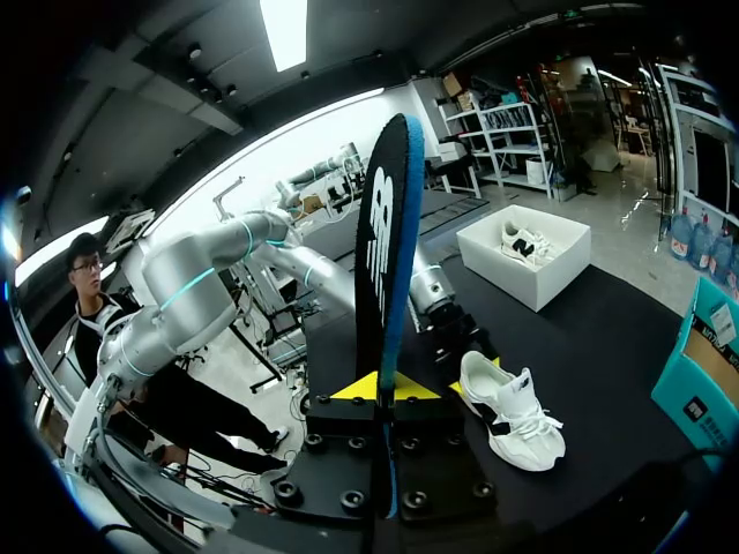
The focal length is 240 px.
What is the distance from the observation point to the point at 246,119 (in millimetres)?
3173

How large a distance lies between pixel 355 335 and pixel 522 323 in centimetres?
54.1

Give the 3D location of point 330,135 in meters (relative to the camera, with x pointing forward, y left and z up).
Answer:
(3.863, 1.054, 2.791)

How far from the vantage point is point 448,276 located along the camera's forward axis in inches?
34.79

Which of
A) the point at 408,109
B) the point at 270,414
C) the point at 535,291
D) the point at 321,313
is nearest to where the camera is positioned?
the point at 535,291

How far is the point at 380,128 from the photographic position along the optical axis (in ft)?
13.150

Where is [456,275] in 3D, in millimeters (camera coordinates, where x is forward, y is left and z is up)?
(869, -257, 32)

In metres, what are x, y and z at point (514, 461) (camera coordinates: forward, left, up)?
(0.296, -0.223, -0.310)

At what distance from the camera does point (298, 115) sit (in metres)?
3.470

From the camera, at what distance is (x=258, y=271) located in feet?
6.143

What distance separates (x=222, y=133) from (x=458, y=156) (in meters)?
4.294

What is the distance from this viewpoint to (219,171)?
11.502 feet

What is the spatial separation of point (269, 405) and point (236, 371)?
989 mm

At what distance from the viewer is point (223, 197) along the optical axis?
1599 mm

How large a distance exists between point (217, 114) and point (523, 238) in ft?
12.812

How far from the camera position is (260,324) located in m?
2.181

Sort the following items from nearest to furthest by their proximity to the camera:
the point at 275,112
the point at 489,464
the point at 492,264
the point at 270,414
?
the point at 489,464 < the point at 492,264 < the point at 270,414 < the point at 275,112

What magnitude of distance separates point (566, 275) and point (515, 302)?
180 millimetres

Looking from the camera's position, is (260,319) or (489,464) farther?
(260,319)

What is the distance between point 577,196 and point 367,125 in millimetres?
3854

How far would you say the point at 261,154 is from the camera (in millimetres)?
3664

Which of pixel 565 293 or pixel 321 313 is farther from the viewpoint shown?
pixel 321 313

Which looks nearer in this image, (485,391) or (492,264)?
(485,391)
